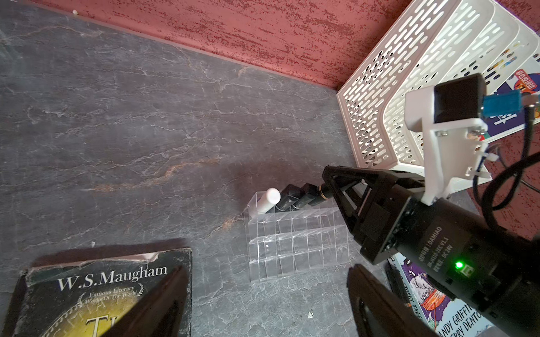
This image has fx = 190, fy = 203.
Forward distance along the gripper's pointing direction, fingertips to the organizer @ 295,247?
about 152mm
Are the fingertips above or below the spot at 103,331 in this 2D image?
above
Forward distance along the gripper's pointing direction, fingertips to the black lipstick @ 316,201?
about 142mm
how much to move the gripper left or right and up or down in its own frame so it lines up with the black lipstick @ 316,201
right 64mm / down 62mm
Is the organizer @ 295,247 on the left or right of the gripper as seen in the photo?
right
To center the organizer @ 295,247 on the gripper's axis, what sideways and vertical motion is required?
right 44mm / down 154mm
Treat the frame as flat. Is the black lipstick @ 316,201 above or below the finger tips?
above
